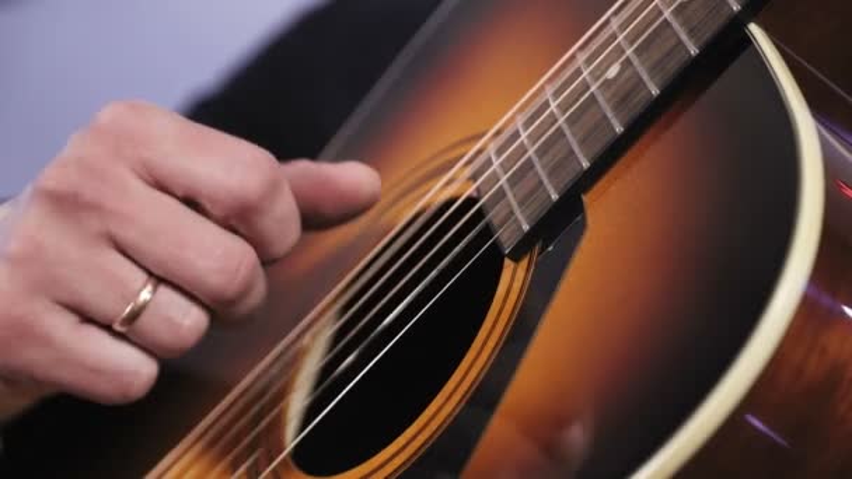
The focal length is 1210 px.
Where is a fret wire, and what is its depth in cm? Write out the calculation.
Position in the image: (565, 128)
Edge pixels: (544, 86), (587, 168)
Apparent size = √((587 - 544)² + (168 - 86)²) = 93 px
Physical size ≈ 5.0 cm
Distance from the camera = focal length × physical size / apparent size = 1210 × 5.0 / 93 = 65.1 cm
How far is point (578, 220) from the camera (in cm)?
64.1
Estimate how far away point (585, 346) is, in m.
0.61
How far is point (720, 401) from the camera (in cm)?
56.0
